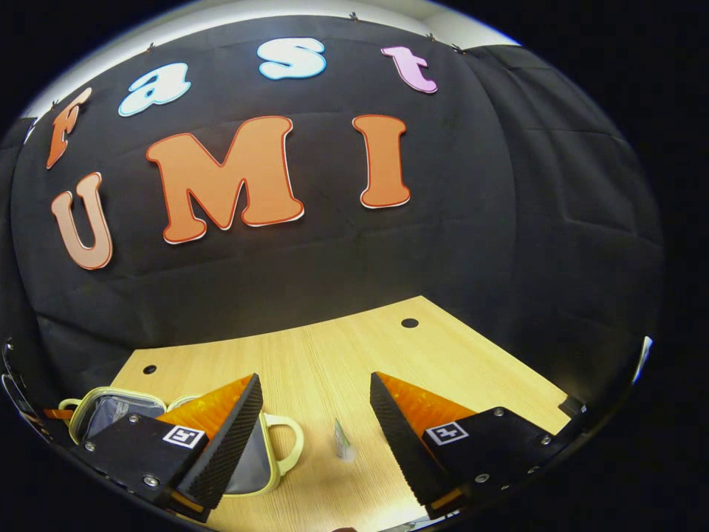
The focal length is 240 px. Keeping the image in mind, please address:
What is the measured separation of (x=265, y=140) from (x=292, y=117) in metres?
0.10

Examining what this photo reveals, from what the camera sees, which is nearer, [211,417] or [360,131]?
[211,417]

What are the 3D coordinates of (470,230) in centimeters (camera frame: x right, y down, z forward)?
(42.2, -14.2, 77.7)

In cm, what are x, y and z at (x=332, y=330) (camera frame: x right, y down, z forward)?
(-6.3, 22.7, 70.9)

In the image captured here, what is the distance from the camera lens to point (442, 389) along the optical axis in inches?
17.38

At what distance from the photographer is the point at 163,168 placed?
368mm

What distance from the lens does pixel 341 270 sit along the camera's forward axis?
0.69 m

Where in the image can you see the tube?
(343, 444)

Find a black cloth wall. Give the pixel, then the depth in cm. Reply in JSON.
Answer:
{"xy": [500, 222], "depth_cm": 71.3}

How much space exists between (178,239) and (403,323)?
69.9 cm

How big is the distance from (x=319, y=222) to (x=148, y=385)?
0.73 meters

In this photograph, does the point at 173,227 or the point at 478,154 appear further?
the point at 478,154

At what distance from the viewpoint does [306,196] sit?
1.813ft

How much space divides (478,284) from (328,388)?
68.5cm

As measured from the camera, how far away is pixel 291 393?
0.45 meters

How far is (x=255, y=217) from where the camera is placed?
1.712 feet

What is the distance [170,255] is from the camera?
18.38 inches

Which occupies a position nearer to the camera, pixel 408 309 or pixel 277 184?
pixel 277 184

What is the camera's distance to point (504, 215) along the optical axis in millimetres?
696
